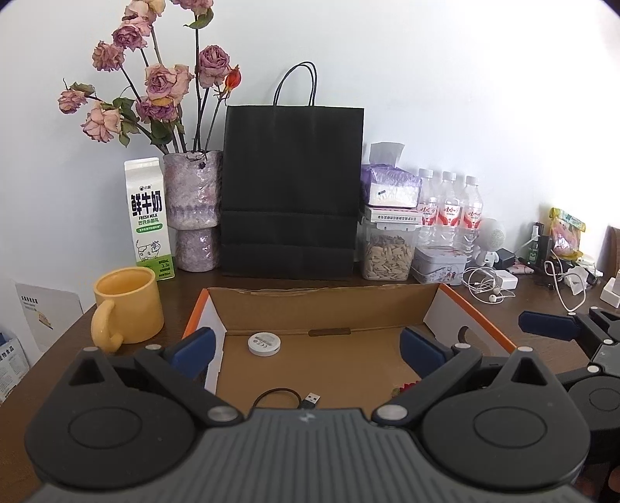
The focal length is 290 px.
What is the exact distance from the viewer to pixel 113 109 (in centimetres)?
36.5

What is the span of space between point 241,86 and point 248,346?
51.5cm

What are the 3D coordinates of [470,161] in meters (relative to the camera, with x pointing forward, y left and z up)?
(0.586, -0.387, 0.232)

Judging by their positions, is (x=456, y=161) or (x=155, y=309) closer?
(x=155, y=309)

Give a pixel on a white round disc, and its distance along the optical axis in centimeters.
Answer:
(264, 343), 34.2 centimeters

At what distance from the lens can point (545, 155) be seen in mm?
570

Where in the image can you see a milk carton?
(149, 219)

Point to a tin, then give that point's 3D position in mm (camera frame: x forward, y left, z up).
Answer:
(440,267), at (530, -261, -18)

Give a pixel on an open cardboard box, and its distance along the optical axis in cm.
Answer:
(321, 305), 37.0 cm

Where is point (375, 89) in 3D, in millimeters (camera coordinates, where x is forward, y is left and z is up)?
(534, -144, 364)

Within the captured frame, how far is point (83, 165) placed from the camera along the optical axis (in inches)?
22.34

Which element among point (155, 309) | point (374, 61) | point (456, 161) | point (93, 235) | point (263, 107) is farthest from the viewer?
point (93, 235)

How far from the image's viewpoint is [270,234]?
1.746 feet

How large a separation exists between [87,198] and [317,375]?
730mm

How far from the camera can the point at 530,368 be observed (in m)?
0.069

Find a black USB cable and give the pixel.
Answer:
(306, 399)

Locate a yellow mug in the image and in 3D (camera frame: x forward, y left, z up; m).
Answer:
[127,304], at (0.305, 0.224, -0.057)

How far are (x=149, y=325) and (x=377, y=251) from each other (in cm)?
40.8

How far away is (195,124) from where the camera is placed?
519 mm

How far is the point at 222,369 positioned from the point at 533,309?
0.561m

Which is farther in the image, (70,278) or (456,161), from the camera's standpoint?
(70,278)

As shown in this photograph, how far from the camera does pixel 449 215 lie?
1.911 ft

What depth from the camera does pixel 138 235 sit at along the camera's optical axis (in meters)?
0.458
